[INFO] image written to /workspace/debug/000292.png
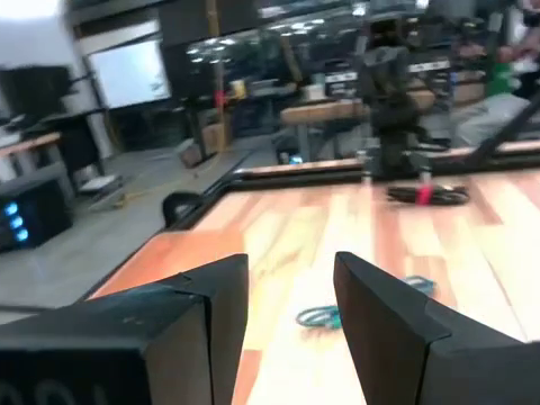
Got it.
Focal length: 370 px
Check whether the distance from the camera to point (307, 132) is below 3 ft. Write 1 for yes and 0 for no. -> 0
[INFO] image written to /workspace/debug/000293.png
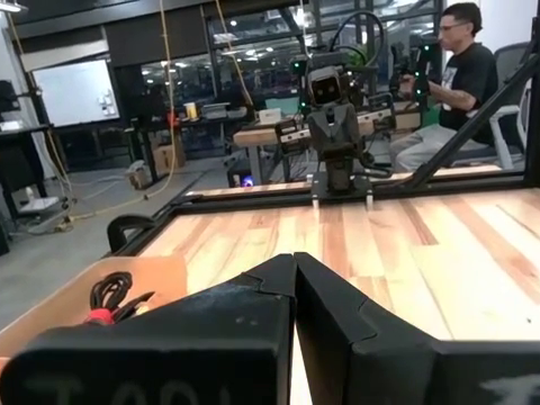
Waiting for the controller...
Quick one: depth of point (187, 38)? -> about 14.2 ft
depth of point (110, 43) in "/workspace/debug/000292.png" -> about 16.1 ft
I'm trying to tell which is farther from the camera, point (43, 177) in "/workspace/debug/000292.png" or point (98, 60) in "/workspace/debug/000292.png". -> point (98, 60) in "/workspace/debug/000292.png"
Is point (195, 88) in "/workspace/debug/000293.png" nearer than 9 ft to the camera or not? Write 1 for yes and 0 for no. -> 0
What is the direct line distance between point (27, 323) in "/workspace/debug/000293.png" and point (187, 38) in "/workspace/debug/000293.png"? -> about 15.0 ft
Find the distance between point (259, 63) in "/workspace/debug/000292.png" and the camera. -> about 15.2 ft
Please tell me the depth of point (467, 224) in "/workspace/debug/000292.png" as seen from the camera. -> about 1.7 ft
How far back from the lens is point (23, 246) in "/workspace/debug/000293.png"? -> about 11.0 ft
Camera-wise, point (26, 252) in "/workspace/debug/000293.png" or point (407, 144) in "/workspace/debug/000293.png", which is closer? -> point (407, 144) in "/workspace/debug/000293.png"
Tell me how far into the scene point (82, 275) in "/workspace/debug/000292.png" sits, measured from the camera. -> about 8.4 ft
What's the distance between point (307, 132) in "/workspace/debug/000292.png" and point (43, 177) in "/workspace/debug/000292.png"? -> about 9.2 ft
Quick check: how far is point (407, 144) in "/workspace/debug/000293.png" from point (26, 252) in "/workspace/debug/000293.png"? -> about 10.9 ft
